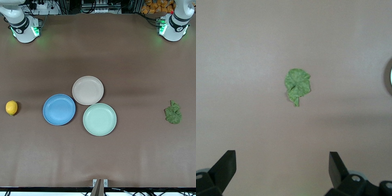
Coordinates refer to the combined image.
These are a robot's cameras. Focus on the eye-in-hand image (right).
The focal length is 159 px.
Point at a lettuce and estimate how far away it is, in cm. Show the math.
Position in the image: (298, 84)
Edges: (297, 68), (298, 106)
Size in the image = sqrt((298 - 297)^2 + (106 - 68)^2) = 38 px
Actual size: about 14.8 cm
Distance from the camera = focal length * actual size / size in the image = 159 * 14.8 / 38 = 61.9 cm
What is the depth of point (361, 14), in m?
0.58
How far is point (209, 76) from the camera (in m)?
0.63
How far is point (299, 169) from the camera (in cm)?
67.4
